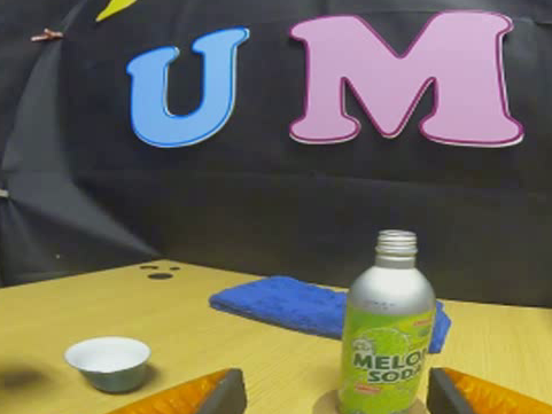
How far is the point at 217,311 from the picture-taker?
20.66 inches

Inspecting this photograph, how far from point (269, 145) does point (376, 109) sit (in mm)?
202

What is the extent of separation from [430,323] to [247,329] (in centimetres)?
30.1

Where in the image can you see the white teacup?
[109,362]

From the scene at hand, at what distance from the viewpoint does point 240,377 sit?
0.138m

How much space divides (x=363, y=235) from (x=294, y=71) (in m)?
0.348

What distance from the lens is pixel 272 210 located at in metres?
0.647

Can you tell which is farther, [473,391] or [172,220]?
[172,220]

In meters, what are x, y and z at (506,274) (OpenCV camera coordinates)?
(0.378, 0.115, 0.471)

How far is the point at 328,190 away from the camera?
586mm

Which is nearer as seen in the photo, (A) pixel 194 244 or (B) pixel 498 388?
(B) pixel 498 388

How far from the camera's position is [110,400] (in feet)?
0.843

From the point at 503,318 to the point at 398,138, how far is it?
36.9 cm

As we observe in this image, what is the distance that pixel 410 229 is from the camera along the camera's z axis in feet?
1.764

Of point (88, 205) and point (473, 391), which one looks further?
point (88, 205)

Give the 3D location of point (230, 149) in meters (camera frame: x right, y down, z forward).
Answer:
(-0.090, -0.126, 0.655)

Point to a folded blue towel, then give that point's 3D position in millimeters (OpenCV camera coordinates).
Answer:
(300, 303), at (34, 163, 505)

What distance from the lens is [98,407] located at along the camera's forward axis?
0.793ft

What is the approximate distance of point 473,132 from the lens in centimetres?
45.3
